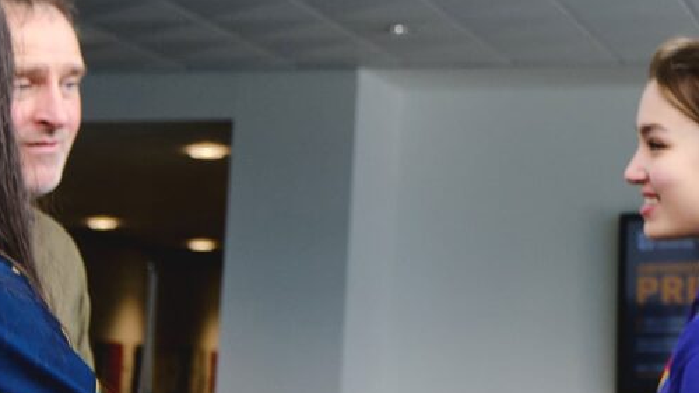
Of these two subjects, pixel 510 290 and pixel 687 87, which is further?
pixel 510 290

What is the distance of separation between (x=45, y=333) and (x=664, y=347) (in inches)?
273

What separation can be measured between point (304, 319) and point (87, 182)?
295cm

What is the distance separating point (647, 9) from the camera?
6.58 metres

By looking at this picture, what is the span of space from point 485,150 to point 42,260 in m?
6.70

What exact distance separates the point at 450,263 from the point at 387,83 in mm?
1020

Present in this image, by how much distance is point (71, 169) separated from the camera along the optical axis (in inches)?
393

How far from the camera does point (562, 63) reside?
7.66 meters

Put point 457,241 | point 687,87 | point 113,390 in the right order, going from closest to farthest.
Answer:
point 687,87 < point 457,241 < point 113,390

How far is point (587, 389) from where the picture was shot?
7.87m

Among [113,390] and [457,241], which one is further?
[113,390]

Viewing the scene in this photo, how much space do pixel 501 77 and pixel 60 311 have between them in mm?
6341

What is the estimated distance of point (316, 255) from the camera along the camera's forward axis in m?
7.82

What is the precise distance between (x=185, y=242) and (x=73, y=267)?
11.4 metres

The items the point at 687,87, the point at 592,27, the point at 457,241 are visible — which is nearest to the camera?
the point at 687,87

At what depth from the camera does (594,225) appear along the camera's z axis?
802 cm

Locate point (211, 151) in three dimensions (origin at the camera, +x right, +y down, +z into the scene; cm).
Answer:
(-80, -26, 900)

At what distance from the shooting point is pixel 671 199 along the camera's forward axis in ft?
5.43

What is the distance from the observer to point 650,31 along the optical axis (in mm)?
6938

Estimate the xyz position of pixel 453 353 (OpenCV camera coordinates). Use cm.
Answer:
(55, 83, 816)

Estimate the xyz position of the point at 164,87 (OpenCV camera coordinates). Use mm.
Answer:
(-987, -580, 8243)

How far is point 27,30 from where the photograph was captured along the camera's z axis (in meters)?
1.83

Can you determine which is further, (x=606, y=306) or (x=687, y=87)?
(x=606, y=306)
